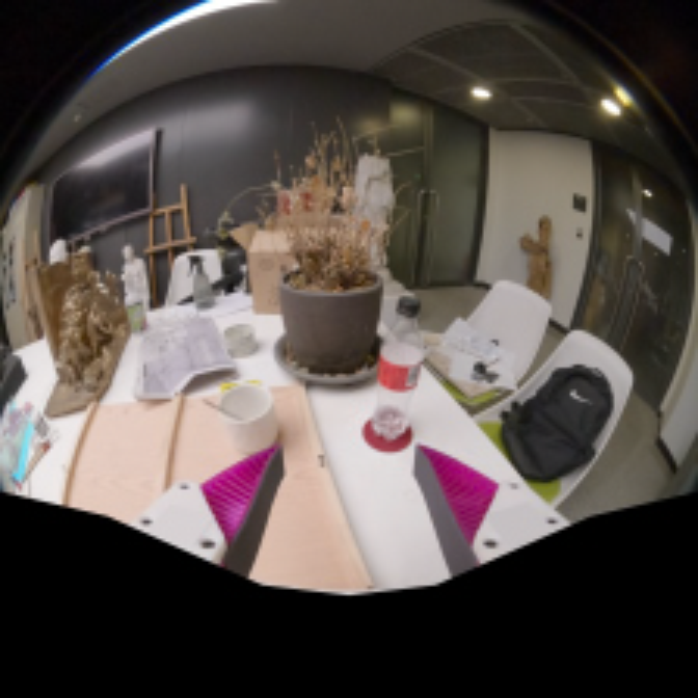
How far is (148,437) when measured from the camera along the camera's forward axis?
15.38 inches

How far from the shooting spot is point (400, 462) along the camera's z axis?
1.341 feet

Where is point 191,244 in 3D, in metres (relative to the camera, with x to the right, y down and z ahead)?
(-1.430, -0.925, 2.014)

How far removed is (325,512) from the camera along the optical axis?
1.074ft

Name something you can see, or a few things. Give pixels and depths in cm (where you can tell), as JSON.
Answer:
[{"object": "black backpack", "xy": [562, 422], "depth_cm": 63.2}, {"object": "clear water bottle", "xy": [397, 356]}, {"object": "white table", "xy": [350, 437], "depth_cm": 45.4}, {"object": "white cup", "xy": [244, 403], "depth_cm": 43.2}]

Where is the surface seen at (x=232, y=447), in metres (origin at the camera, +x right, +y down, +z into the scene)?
(-0.202, 0.170, 0.410)

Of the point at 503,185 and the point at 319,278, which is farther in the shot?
the point at 503,185

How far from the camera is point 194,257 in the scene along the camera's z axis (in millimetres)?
790

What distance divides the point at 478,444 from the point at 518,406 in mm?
552

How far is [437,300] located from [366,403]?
2965mm

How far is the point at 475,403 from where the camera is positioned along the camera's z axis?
936 mm

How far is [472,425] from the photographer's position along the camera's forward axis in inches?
18.86

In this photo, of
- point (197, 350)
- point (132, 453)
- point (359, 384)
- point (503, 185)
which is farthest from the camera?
point (503, 185)

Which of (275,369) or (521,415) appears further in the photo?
(521,415)

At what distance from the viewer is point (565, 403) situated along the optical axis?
0.66 metres

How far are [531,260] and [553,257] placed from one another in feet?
1.26

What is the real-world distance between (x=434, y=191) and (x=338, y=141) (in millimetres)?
1379

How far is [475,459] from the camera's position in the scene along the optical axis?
0.41m
